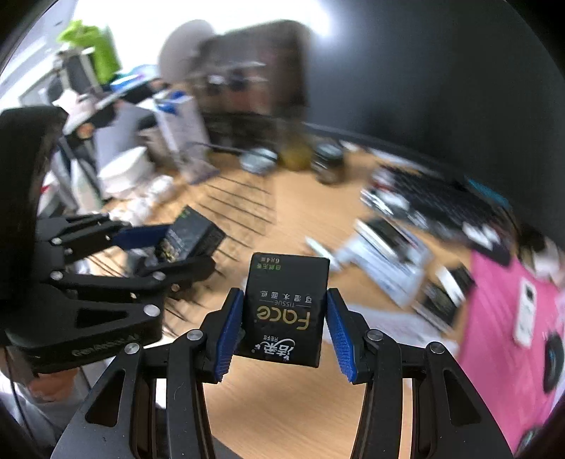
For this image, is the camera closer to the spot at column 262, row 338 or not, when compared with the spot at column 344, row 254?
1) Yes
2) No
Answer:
1)
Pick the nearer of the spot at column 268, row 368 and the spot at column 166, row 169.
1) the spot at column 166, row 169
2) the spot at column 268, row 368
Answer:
2)
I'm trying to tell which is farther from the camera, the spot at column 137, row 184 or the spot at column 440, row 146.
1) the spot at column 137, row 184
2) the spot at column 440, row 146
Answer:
1)
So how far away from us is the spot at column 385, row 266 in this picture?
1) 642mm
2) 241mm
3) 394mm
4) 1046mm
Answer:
2)
